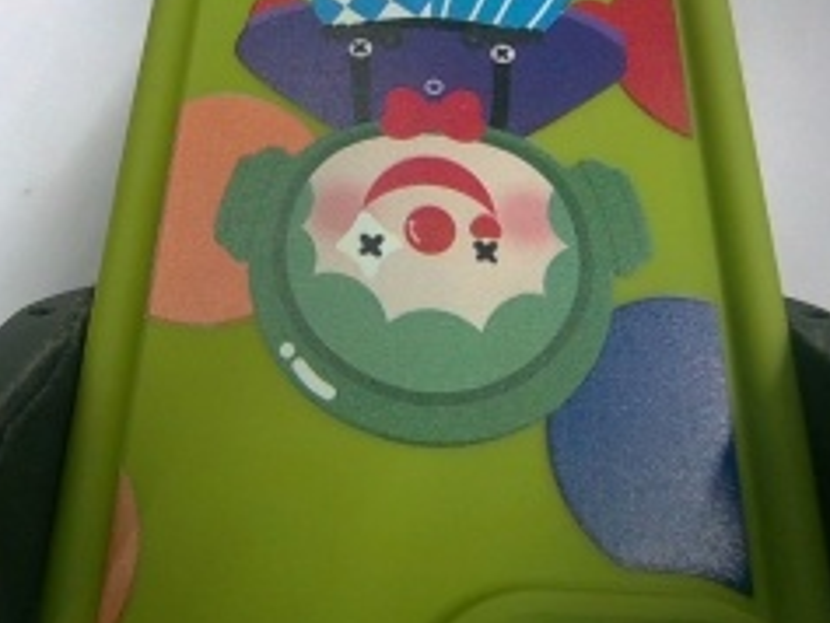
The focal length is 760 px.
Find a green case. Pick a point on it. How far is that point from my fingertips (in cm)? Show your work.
Where the fingertips would meet: at (411, 330), depth ≈ 11.4 cm
Green case: at (436, 481), depth ≈ 6.8 cm
Ahead = object depth - fingertip depth = 6.8 - 11.4 = -4.6 cm
Right of the fingertips ≈ -0.2 cm
Down from the fingertips ≈ 1.0 cm
Straight-line distance = √(ahead² + right² + down²) = √((-4.6)² + (-0.2)² + 1.0²) = 4.7 cm
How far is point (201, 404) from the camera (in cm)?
7.1
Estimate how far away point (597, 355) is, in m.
0.072
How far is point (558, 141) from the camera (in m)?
0.081
